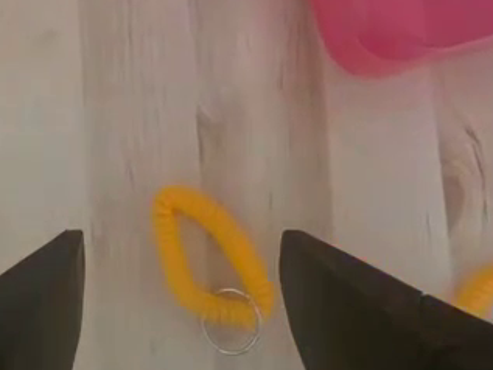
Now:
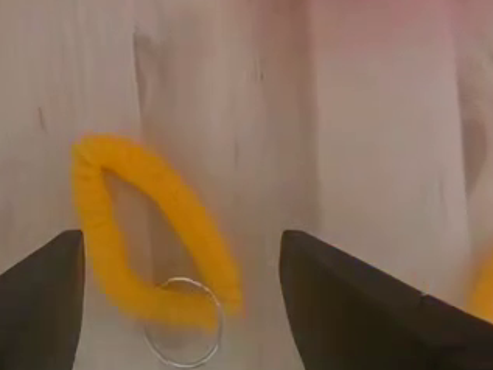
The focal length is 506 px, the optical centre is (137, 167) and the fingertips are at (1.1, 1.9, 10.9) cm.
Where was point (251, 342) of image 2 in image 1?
[281, 338]
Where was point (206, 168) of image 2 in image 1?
[248, 210]
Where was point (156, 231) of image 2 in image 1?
[212, 254]
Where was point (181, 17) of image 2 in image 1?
[231, 103]
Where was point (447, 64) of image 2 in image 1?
[430, 134]
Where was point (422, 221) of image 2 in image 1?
[413, 250]
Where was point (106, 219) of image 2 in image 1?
[175, 246]
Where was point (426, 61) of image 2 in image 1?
[414, 132]
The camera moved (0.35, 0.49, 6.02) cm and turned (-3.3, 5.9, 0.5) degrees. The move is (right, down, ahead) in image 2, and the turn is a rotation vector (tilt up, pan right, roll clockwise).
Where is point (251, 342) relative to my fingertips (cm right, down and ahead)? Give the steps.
In image 1: (281, 338)
Lens distortion: small
Without the rotation = (281, 338) rotated by (3.3, -5.9, -0.5) degrees = (225, 302)
Disparity in y = 302 - 342 = -40 px
Pixels from centre = 302 - 167 = 135 px
Depth = (focal length × move down - pixels from centre × move ahead) / disparity = (506 × 0.49 - 135 × 6.02) / (-40) = (247.94 - 812.7) / (-40) = -564.76 / (-40) = 14.1 cm
Right of the camera = (x - centre x) × depth / focal length = (251 - 137) × 14.1 / 506 = 3.2 cm
Down from the camera = (y - centre y) × depth / focal length = (342 - 167) × 14.1 / 506 = 4.9 cm
From the fingertips = (right, down, depth) - fingertips = (3.2, 4.9, 14.1) - (1.1, 1.9, 10.9) = (2.1, 3.0, 3.2) cm
Would the fingertips close on that exact spot? no
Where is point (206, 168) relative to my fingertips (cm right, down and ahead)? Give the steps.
In image 1: (248, 210)
Lens distortion: small
Without the rotation = (248, 210) rotated by (3.3, -5.9, -0.5) degrees = (194, 180)
Disparity in x = 194 - 206 = -12 px
Pixels from centre = 194 - 137 = 57 px
Depth = (focal length × move right - pixels from centre × move ahead) / disparity = (506 × 0.35 - 57 × 6.02) / (-12) = (177.1 - 343.14) / (-12) = -166.04 / (-12) = 13.8 cm
Right of the camera = (x - centre x) × depth / focal length = (206 - 137) × 13.8 / 506 = 1.9 cm
Down from the camera = (y - centre y) × depth / focal length = (168 - 167) × 13.8 / 506 = 0.0 cm
From the fingertips = (right, down, depth) - fingertips = (1.9, 0.0, 13.8) - (1.1, 1.9, 10.9) = (0.8, -1.9, 2.9) cm
Would the fingertips close on that exact spot? no
